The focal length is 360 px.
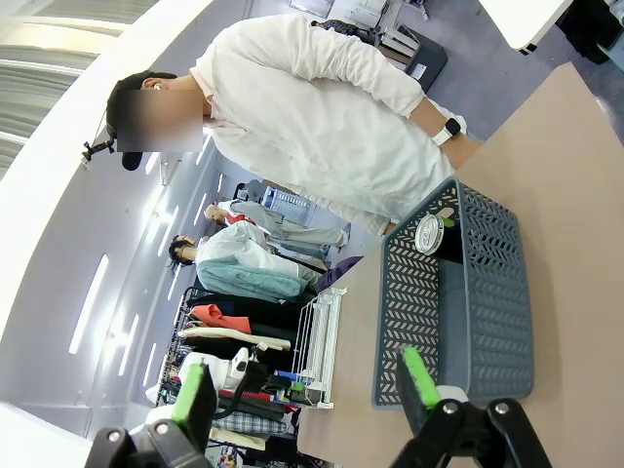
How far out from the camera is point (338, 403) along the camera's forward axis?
76.8 centimetres

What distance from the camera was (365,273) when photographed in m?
0.80

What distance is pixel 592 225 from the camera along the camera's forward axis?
0.29 metres

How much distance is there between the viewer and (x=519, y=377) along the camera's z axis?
0.31 metres

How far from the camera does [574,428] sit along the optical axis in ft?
0.77

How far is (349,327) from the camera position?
0.81 m

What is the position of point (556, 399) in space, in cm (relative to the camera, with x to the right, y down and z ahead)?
(25.2, 15.6, 27.2)

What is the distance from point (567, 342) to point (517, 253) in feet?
0.43

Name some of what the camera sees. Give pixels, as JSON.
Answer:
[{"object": "dispenser", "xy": [316, 342]}, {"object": "basket", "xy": [468, 312]}]

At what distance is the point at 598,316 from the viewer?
255 millimetres

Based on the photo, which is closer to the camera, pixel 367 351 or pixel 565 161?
pixel 565 161

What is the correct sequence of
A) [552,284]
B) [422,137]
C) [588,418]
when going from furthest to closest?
[422,137] → [552,284] → [588,418]

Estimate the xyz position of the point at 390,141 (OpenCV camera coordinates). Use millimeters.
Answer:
(166, -205, 673)

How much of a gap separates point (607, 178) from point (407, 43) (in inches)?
83.26

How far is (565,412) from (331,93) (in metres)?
0.65

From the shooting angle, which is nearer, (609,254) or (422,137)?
(609,254)

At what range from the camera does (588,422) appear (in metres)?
0.22

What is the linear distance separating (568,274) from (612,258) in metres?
0.06
